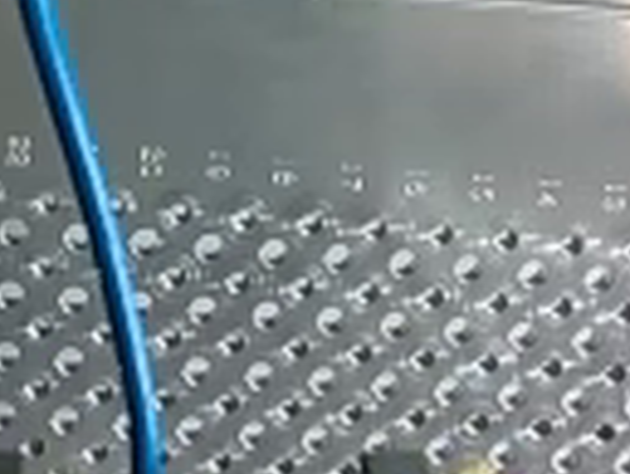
What depth does the camera see pixel (21,266) at?
1. 0.619 m 2. 0.442 m 3. 0.224 m 4. 0.315 m
Answer: 2
Distance of pixel (534,119) from the lens?
1. 0.447 m 2. 0.291 m
Answer: 1
Is distance camera to pixel (603,315) smaller than 0.2 m?
1. No 2. Yes
Answer: 1
Between pixel (295,339) and pixel (21,266), what's the distance?
1. 0.044 m 2. 0.175 m 3. 0.088 m
Answer: 3
